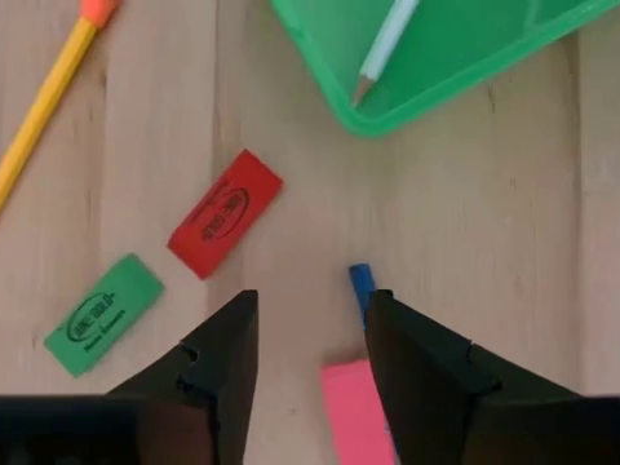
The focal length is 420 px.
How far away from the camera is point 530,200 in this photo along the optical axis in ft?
0.53

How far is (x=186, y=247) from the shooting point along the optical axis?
0.16 meters

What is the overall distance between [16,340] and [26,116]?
0.09 meters

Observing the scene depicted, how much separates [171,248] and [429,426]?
4.64 inches

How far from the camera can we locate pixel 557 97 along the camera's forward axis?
0.16 metres

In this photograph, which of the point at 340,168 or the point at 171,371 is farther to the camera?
the point at 340,168

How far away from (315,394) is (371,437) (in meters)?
0.03

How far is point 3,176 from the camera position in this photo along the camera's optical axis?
0.528 ft

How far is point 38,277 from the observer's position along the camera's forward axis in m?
0.16

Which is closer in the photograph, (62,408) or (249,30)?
(62,408)

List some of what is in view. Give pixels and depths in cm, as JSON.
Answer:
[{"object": "red eraser", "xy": [225, 212], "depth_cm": 15.7}, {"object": "yellow pencil", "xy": [3, 175], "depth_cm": 16.1}, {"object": "green bin", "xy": [434, 52], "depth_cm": 16.2}, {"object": "pink eraser", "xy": [358, 416], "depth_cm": 15.5}, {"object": "green eraser", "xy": [105, 314], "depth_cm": 15.7}]

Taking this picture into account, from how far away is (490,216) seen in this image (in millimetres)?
161

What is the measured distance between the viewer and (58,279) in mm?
163

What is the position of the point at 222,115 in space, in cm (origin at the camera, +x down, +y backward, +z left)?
(-4.7, -16.6, 3.5)

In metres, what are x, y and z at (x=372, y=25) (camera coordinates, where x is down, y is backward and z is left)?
(-0.080, -0.163, -0.024)

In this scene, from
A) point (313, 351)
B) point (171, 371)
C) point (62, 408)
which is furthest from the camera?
point (313, 351)

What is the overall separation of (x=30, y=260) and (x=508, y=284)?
189mm

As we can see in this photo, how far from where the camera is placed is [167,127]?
16.6cm
